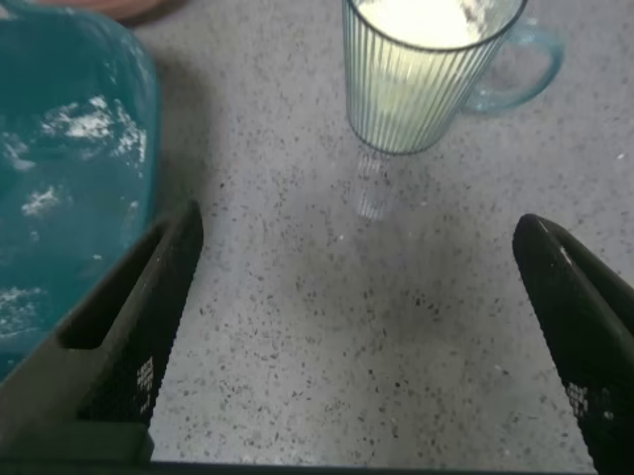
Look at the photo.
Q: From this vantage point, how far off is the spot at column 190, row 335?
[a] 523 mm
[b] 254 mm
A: [b]
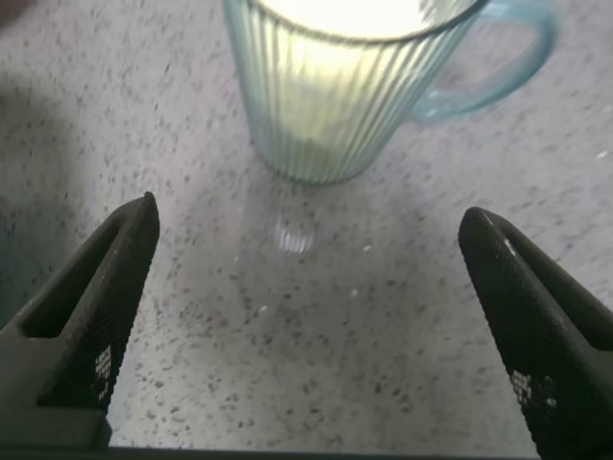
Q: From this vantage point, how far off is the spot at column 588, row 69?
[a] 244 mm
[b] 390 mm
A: [a]
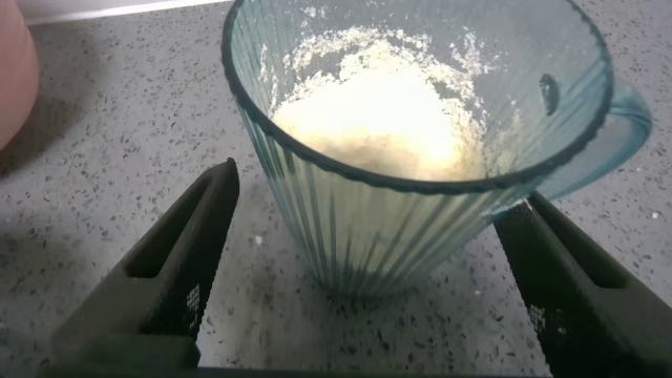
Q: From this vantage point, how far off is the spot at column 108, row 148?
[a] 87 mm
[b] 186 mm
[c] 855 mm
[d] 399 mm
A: [b]
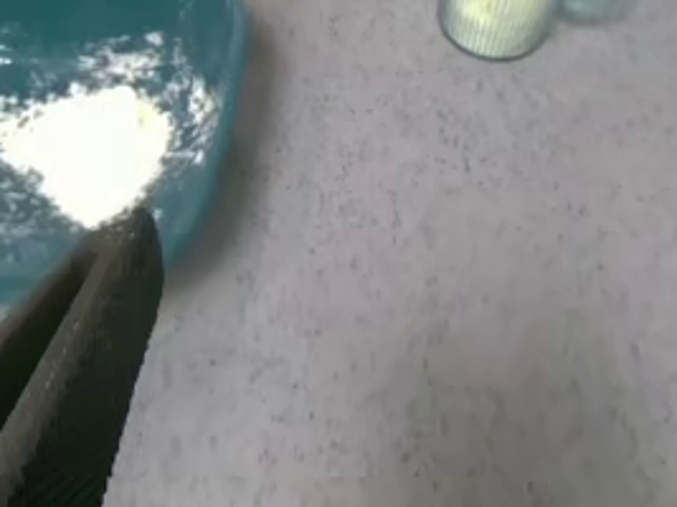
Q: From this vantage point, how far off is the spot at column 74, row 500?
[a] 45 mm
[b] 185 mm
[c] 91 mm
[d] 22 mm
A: [c]
